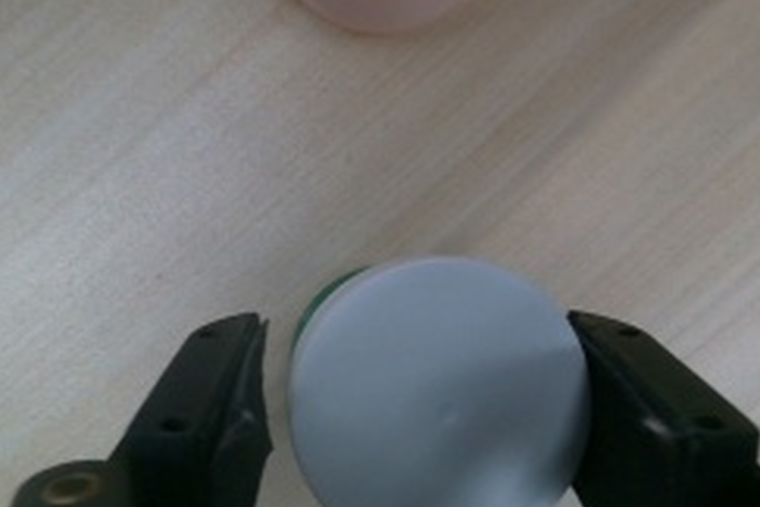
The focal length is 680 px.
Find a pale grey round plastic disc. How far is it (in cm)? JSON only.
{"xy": [436, 389], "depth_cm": 8.8}
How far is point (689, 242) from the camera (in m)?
0.148
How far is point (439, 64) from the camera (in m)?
0.139
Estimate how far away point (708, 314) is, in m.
0.150
